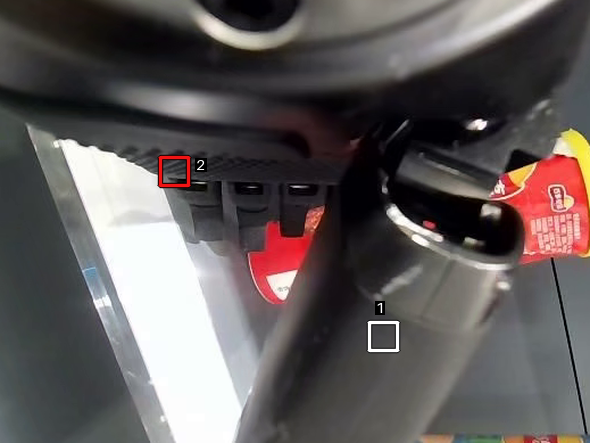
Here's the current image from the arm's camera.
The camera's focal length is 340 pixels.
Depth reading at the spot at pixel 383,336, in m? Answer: About 0.072 m
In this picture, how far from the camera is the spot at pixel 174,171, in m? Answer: About 0.080 m
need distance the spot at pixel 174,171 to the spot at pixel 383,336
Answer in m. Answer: About 0.059 m
